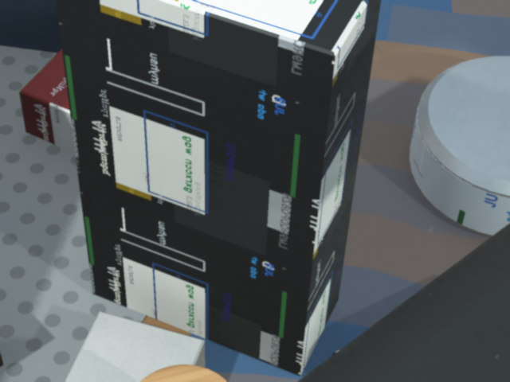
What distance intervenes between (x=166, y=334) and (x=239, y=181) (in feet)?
0.275

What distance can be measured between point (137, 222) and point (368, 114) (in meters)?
0.163

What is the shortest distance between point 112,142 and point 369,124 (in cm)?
17.8

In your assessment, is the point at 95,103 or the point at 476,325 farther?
the point at 95,103

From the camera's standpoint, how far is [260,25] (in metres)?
0.328

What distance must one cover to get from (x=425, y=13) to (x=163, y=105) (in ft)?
0.854

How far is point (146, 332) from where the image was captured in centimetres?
43.3

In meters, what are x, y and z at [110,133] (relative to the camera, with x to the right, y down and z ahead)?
(-0.048, -0.019, 0.388)

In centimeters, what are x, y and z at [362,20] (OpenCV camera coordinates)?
(3.1, -5.0, 33.8)

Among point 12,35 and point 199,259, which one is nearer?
point 199,259

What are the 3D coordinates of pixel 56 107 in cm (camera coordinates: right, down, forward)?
(-8.6, -3.6, 50.1)

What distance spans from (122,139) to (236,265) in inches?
2.44

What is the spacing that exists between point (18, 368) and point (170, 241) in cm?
8.2

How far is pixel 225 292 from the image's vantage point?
1.396 feet

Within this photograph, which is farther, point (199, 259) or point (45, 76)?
point (45, 76)

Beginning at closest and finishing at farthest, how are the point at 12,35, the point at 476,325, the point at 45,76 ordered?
the point at 476,325, the point at 45,76, the point at 12,35

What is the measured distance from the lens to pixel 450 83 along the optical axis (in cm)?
50.6

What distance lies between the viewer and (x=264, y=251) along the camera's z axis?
39.8 cm

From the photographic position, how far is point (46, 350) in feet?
1.474

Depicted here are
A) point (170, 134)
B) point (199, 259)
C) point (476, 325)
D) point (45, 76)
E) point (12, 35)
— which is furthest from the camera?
point (12, 35)

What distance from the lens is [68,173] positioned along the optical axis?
0.510 meters

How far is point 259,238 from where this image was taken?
0.394 metres

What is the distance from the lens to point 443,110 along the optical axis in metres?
0.495
